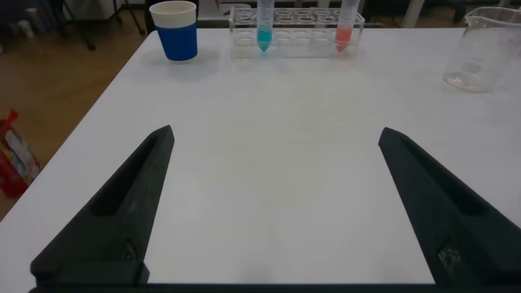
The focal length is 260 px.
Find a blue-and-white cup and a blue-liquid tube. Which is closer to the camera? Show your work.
Blue-and-white cup: at (174, 16), depth ≈ 41.9 cm
Blue-liquid tube: at (263, 32), depth ≈ 47.3 cm
Compare the depths: 41.9 < 47.3
Closer to the camera: blue-and-white cup
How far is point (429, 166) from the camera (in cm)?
9.5
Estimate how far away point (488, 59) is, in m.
0.38
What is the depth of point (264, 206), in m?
0.26
